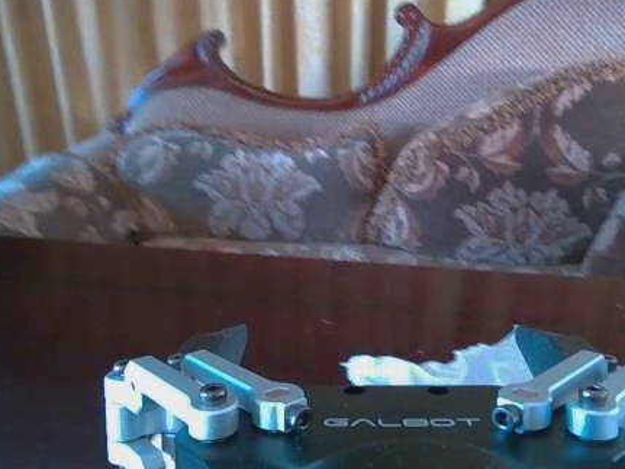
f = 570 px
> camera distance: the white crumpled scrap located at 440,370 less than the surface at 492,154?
Yes
